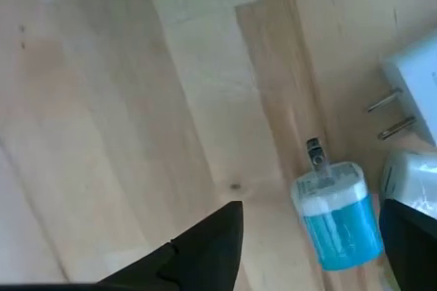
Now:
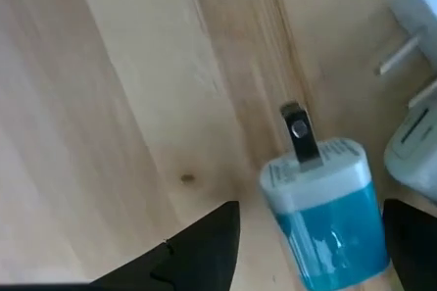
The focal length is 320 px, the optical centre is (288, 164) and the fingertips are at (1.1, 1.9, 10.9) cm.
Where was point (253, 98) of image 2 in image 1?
[286, 129]
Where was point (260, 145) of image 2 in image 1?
[290, 163]
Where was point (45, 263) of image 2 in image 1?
[120, 243]
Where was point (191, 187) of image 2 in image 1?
[237, 193]
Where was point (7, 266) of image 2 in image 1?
[92, 245]
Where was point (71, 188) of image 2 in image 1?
[147, 190]
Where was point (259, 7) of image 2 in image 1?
[294, 67]
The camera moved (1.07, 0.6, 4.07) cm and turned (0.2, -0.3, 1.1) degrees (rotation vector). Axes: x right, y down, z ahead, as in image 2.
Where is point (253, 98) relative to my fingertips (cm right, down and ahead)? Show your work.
Match in image 1: (286, 129)
Lens distortion: small
With the camera's turn undone = (286, 129) rotated by (-0.2, 0.3, -1.1) degrees = (287, 130)
Disparity in x = 287 − 253 = 34 px
Pixels from centre = 287 − 288 = -1 px
Depth = (focal length × move right − pixels from centre × move ahead) / disparity = (320 × 1.07 − (-1) × 4.07) / 34 = (342.4 − (-4.07)) / 34 = 346.47 / 34 = 10.2 cm
Right of the camera = (x − centre x) × depth / focal length = (253 − 288) × 10.2 / 320 = -1.1 cm
Down from the camera = (y − centre y) × depth / focal length = (98 − 164) × 10.2 / 320 = -2.1 cm
Offset = (right, down, depth) − fingertips = (-1.1, -2.1, 10.2) − (1.1, 1.9, 10.9) = (-2.2, -4.0, -0.7) cm
Between the fingers? no
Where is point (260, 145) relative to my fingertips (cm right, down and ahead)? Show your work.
Match in image 1: (290, 163)
Lens distortion: small
With the camera's turn undone = (290, 163) rotated by (-0.2, 0.3, -1.1) degrees = (292, 164)
Disparity in x = 292 − 260 = 32 px
Pixels from centre = 292 − 288 = 4 px
Depth = (focal length × move right − pixels from centre × move ahead) / disparity = (320 × 1.07 − 4 × 4.07) / 32 = (342.4 − 16.28) / 32 = 326.12 / 32 = 10.2 cm
Right of the camera = (x − centre x) × depth / focal length = (260 − 288) × 10.2 / 320 = -0.9 cm
Down from the camera = (y − centre y) × depth / focal length = (145 − 164) × 10.2 / 320 = -0.6 cm
Offset = (right, down, depth) − fingertips = (-0.9, -0.6, 10.2) − (1.1, 1.9, 10.9) = (-2.0, -2.5, -0.7) cm
Between the fingers? no
